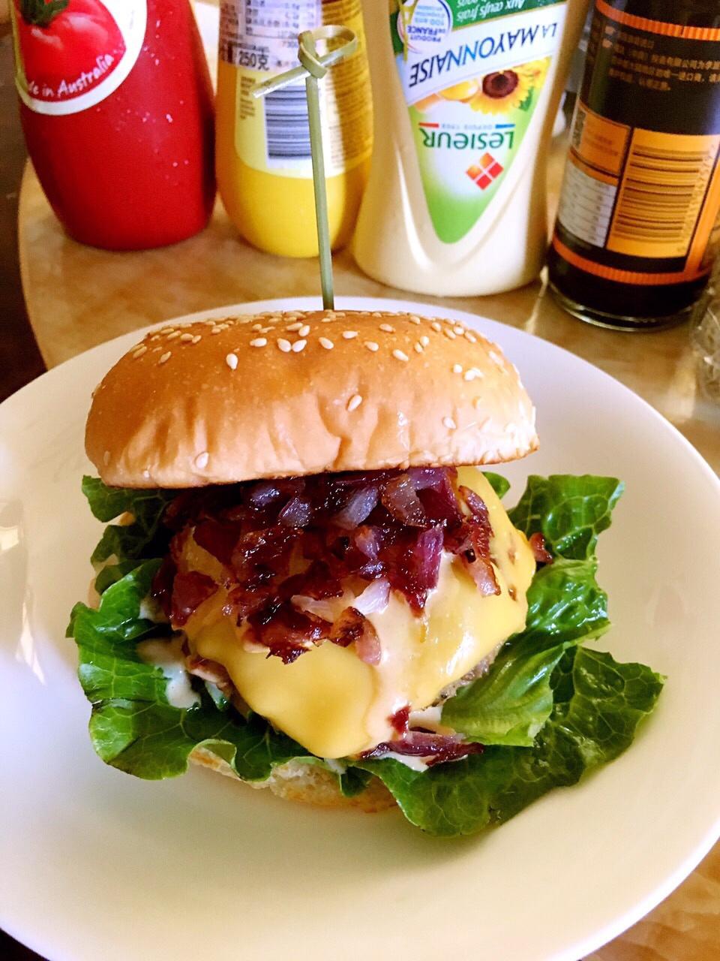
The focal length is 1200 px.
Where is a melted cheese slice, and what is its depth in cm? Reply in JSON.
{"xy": [406, 644], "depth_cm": 28.2}
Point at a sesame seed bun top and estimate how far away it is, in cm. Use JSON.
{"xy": [304, 399], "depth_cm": 26.0}
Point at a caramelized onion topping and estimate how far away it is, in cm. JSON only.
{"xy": [325, 551], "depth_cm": 28.4}
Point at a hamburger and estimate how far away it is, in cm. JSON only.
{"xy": [333, 565], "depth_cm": 28.2}
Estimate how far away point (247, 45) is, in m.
0.385
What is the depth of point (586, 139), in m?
0.376
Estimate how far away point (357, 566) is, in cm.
27.9
